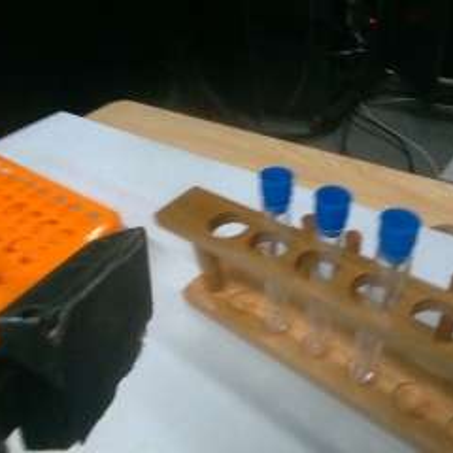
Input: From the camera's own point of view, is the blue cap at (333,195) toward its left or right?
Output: right
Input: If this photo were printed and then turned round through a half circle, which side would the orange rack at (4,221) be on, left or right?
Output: right
